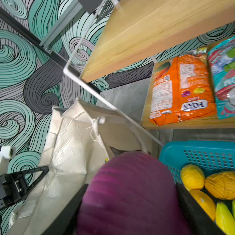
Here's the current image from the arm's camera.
- How far off is the orange packet at (180, 91) from whoever took this picture? Answer in centimetres.
- 25.2cm
- Tell me the distance from the camera to the onion at (127, 173). Answer in centimetres.
- 7.1cm
- Identify the one closer to the camera: point (136, 53) or point (193, 8).
- point (193, 8)
- Tell me the distance from the camera to point (120, 81). Answer in centimetres.
- 78.1cm
- In terms of distance to the camera, which is greater: point (27, 182) or point (171, 207)?
- point (27, 182)
